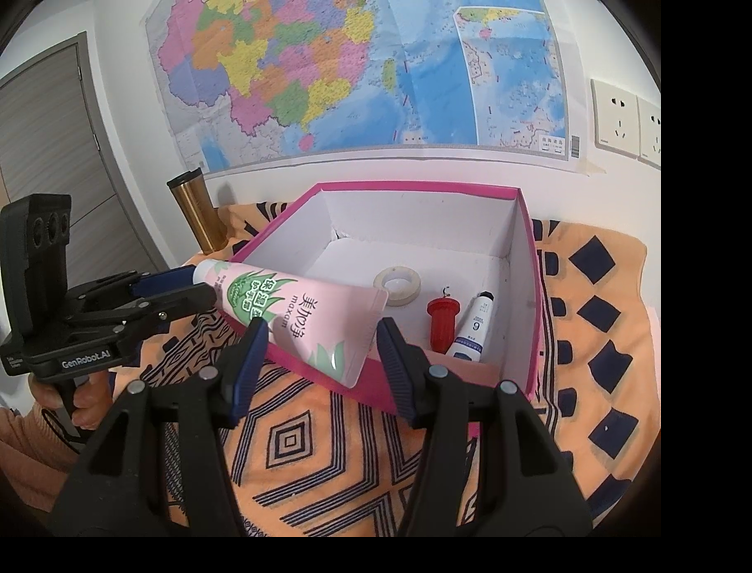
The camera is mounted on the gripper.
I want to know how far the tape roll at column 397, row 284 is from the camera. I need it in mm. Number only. 311
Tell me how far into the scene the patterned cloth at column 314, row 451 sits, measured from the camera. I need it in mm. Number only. 178
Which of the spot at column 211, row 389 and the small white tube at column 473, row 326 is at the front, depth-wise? spot at column 211, row 389
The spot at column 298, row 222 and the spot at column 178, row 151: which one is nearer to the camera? spot at column 298, row 222
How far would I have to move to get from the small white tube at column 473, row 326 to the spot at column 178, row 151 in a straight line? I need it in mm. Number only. 849
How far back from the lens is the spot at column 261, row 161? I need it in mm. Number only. 491
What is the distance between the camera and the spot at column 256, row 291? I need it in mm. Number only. 149
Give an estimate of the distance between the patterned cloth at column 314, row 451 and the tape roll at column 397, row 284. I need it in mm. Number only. 217
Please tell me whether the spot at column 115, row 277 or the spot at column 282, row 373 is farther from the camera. spot at column 282, row 373
